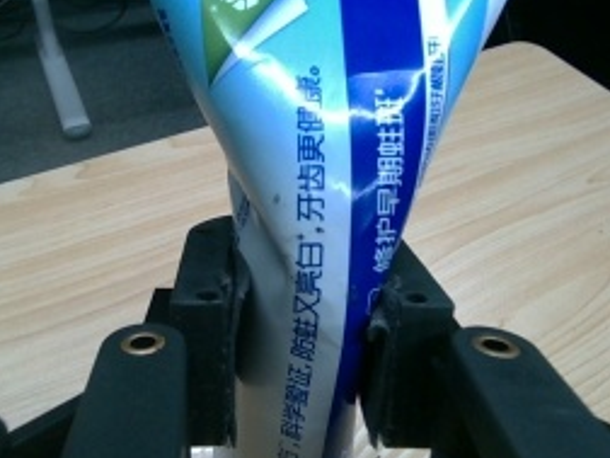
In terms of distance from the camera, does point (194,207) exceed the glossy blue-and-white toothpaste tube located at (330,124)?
yes
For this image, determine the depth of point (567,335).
33.3 cm
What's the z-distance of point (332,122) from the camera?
7.3 cm
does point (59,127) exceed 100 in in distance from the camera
no
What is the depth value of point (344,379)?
8.4 cm
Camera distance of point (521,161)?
43.4 cm
